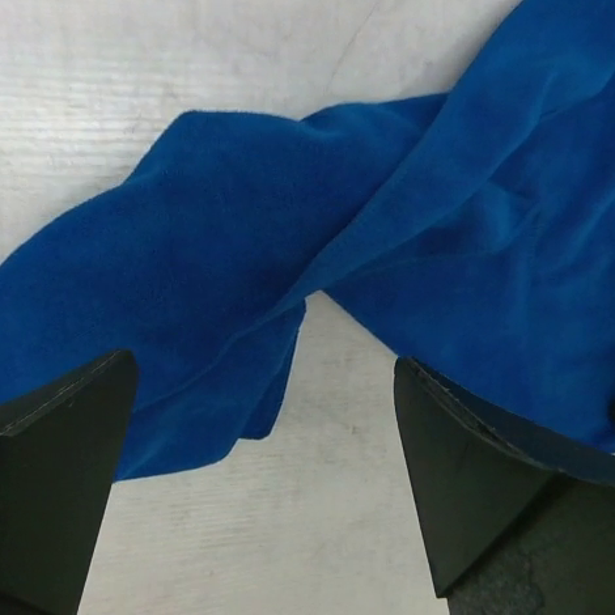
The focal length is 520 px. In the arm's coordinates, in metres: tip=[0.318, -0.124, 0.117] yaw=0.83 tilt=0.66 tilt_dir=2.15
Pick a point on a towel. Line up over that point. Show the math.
Towel: at (257, 223)
Going straight down, the gripper lands at: (233, 296)
Gap right in the picture ≈ 0.011 m
Gap up in the picture ≈ 0.033 m
Picture right, in the arm's axes = (cos(yaw), sin(yaw)) = (cos(0.83), sin(0.83)) = (0.675, 0.738)
Picture up, in the arm's axes = (-sin(yaw), cos(yaw)) = (-0.738, 0.675)
Move = gap right · picture right + gap up · picture up = 0.011 · (0.675, 0.738) + 0.033 · (-0.738, 0.675) = (-0.017, 0.030) m
Target = tip + move = (0.318, -0.124) + (-0.017, 0.030) = (0.301, -0.094) m
Length of the move = √((-0.017)² + 0.030²) = 0.034 m
Lined up already (within 0.02 m)? 0.034 ≥ 0.02, so no
